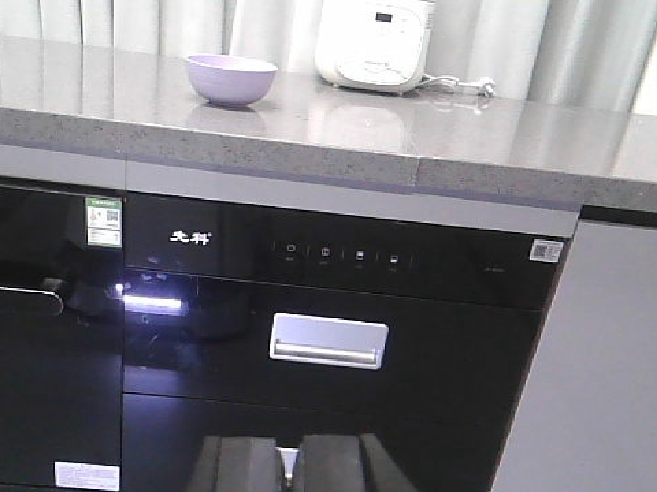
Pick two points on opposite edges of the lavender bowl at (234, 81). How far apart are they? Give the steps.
True size ~ 11.3 cm
Edges: (188, 74), (268, 86)
Apparent size = sqrt((268 - 188)**2 + (86 - 74)**2) = 81 px
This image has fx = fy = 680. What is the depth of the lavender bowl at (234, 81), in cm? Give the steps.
Distance = focal length * true size / apparent size = 680 * 11.3 / 81 = 94.9 cm
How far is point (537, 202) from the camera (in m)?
0.89
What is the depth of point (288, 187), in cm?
87.3
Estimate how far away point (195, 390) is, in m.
1.01
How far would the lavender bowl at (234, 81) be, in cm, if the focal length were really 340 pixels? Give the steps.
Distance = focal length * true size / apparent size = 340 * 11.3 / 81 = 47.4 cm
